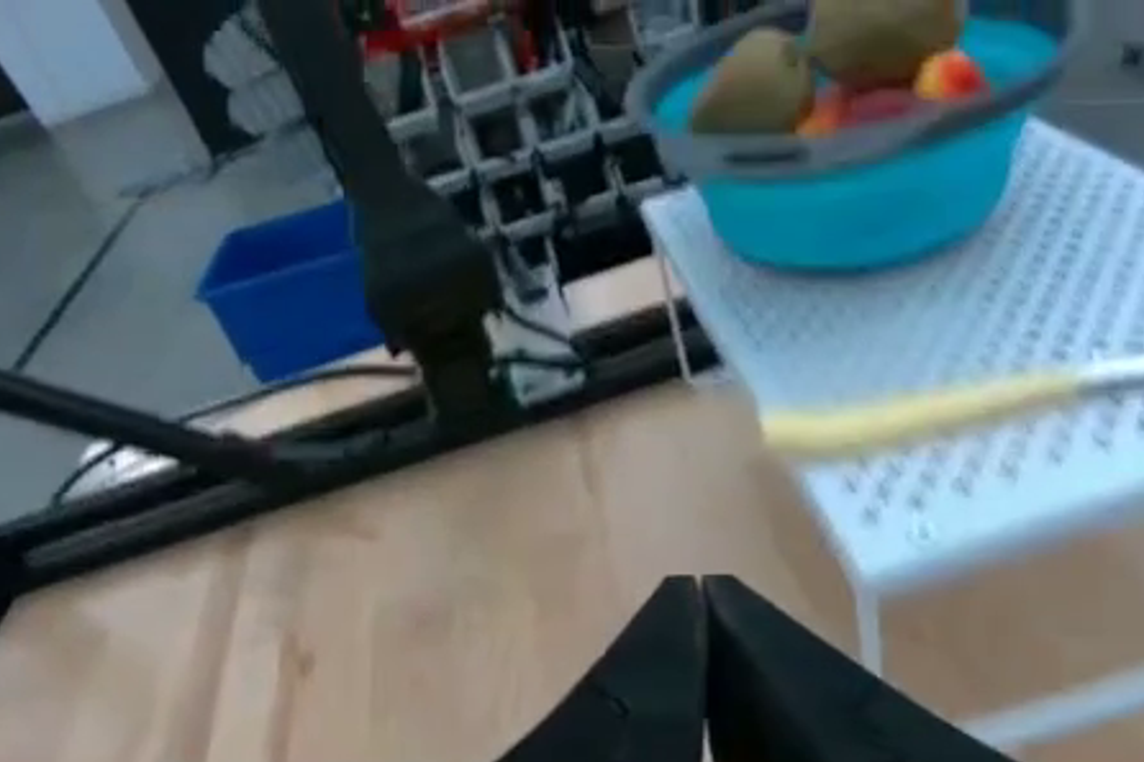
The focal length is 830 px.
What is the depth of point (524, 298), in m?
0.677
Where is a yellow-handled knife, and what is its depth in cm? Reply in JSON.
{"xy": [870, 427], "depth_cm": 29.2}
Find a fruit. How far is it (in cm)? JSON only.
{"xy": [755, 98], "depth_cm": 37.1}
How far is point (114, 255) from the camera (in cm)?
334.0
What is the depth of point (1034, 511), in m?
0.257
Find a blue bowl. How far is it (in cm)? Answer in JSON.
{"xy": [863, 209], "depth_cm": 33.2}
